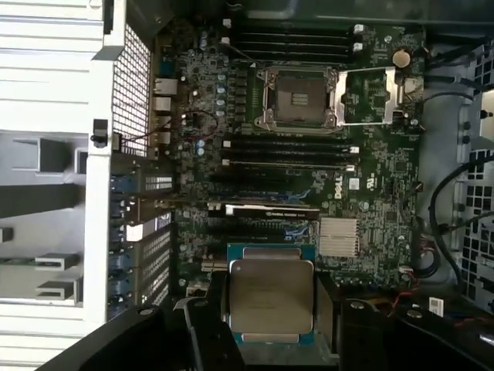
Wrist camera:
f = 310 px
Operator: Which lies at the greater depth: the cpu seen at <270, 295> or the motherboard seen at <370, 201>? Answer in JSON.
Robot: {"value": "motherboard"}
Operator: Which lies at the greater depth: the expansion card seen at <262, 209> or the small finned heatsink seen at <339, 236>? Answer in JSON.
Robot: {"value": "small finned heatsink"}
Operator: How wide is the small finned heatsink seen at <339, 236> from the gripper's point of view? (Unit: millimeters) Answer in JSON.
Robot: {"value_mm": 45}
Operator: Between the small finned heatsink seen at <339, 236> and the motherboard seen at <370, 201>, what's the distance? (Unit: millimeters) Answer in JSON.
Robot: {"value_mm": 56}
